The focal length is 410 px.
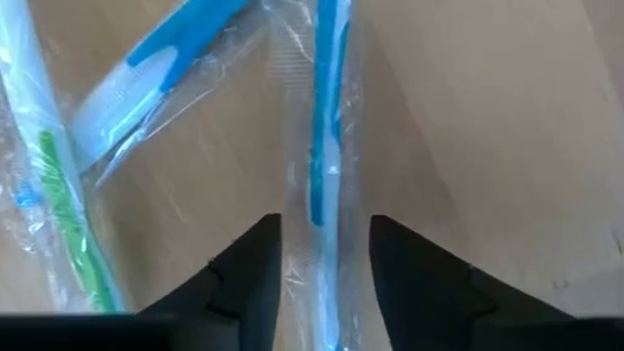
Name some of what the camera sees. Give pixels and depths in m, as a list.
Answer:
- blue toothbrush (322, 179): 0.108 m

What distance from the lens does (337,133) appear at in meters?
0.106

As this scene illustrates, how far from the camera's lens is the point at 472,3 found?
10.0cm

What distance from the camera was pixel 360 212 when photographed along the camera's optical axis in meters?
0.114

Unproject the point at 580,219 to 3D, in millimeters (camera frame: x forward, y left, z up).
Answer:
(110, -70, -11)

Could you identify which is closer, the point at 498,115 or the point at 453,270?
the point at 453,270

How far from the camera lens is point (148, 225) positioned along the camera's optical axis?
12.0 centimetres

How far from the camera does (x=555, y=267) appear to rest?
113mm

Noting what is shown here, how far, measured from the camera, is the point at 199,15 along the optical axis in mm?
95

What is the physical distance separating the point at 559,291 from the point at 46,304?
0.155m

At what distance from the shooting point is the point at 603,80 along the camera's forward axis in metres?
0.102

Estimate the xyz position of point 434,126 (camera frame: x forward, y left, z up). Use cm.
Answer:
(10.7, -3.2, 1.3)

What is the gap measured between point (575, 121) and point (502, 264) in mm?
42

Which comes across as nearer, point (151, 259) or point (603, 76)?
point (603, 76)

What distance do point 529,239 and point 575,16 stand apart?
0.057m

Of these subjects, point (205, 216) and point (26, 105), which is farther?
point (205, 216)

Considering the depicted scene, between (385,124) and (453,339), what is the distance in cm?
5.8

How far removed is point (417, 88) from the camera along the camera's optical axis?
105 mm
